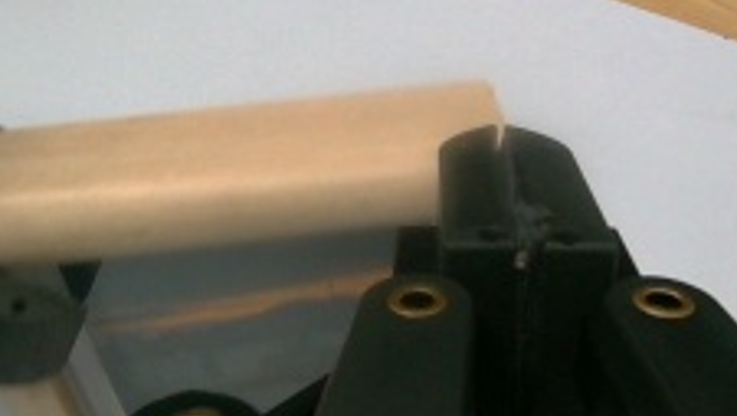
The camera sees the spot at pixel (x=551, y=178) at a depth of 9.3cm.
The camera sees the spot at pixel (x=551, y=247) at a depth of 7.7cm.
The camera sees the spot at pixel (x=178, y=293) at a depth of 16.0cm.
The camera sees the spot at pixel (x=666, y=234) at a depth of 27.8cm.
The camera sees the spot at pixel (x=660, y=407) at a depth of 6.0cm.
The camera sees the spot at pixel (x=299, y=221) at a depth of 12.9cm.
